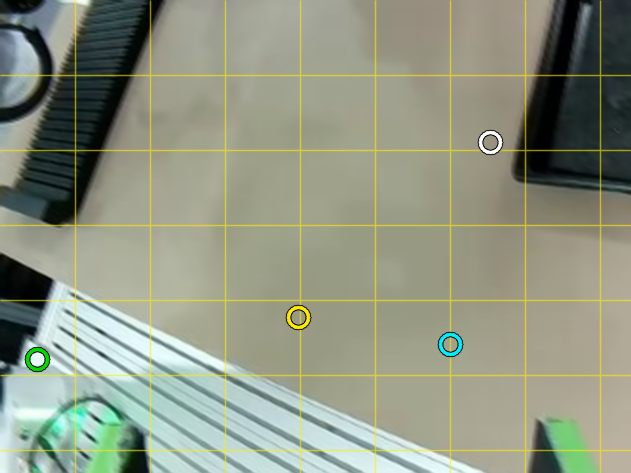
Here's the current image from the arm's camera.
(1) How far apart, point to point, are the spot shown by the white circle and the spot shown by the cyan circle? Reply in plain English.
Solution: Measured point to point, the spot shown by the white circle and the spot shown by the cyan circle are 15.9 cm apart.
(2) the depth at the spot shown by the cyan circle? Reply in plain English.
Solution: The z-distance from the camera to the spot shown by the cyan circle is 49.1 cm.
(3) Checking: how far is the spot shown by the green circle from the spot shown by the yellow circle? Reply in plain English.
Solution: The real-world distance between the spot shown by the green circle and the spot shown by the yellow circle is approximately 68.4 cm.
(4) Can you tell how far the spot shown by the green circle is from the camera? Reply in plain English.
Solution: The camera is separated from the spot shown by the green circle by 108.1 cm.
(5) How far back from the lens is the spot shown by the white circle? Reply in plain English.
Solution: The camera is separated from the spot shown by the white circle by 51.9 cm.
